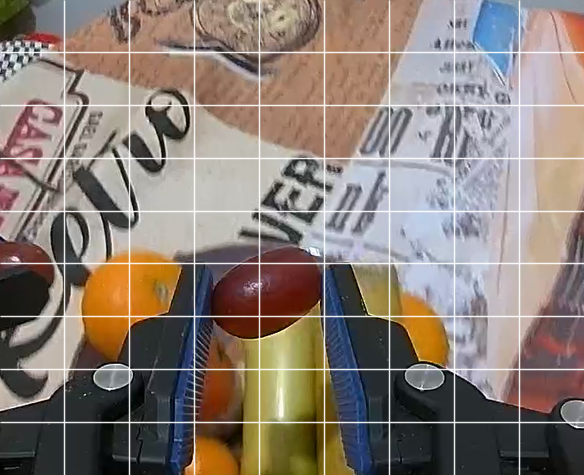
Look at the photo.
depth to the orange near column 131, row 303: 245 mm.
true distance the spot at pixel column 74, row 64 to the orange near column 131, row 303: 318 mm.
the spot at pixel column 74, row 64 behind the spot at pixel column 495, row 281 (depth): 152 mm.
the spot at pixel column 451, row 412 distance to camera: 74 mm.
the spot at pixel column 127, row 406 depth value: 77 mm.
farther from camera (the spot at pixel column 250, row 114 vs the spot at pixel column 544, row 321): The spot at pixel column 250, row 114.
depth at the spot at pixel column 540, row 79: 390 mm.
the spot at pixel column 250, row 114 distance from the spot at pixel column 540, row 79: 253 mm.
